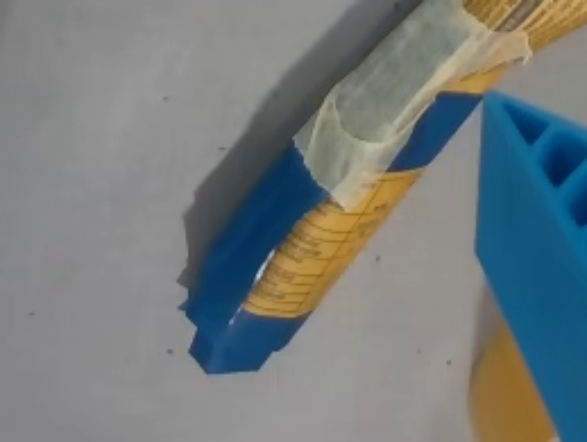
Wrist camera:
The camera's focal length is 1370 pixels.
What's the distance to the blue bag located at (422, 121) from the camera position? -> 12.8 inches
